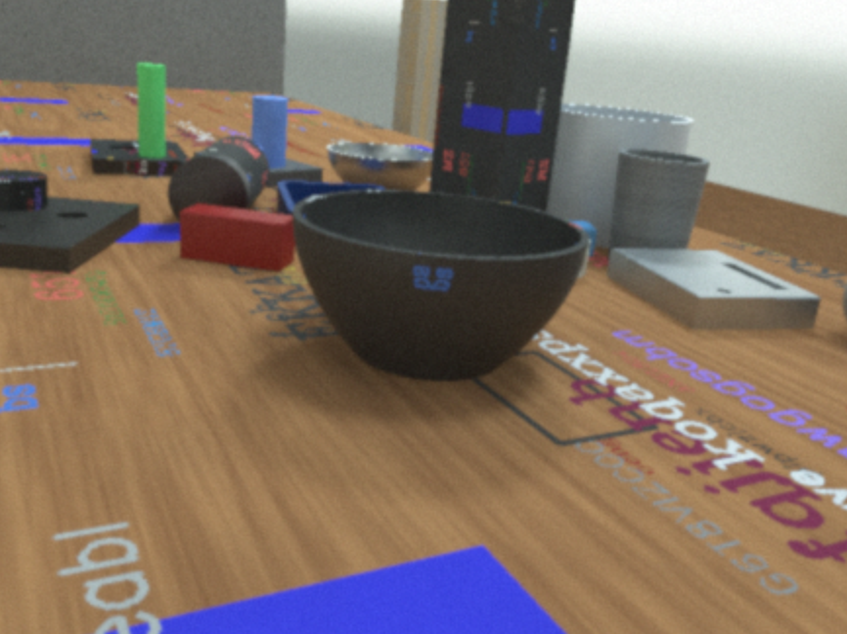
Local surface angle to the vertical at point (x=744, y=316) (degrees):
0°
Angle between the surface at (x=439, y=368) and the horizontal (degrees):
50°
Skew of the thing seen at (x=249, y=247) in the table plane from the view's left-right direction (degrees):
10°
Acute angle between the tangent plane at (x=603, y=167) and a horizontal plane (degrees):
89°
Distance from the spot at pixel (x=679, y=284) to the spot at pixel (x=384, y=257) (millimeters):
195 mm
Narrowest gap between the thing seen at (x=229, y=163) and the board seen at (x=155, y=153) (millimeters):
55 mm
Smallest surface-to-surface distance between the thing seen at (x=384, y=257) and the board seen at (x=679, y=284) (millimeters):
88 mm
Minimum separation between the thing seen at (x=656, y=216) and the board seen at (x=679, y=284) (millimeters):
7 mm
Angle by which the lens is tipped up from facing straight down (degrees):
71°
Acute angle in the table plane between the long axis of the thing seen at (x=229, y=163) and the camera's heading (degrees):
5°
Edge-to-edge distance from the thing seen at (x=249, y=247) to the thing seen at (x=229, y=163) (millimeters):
33 mm
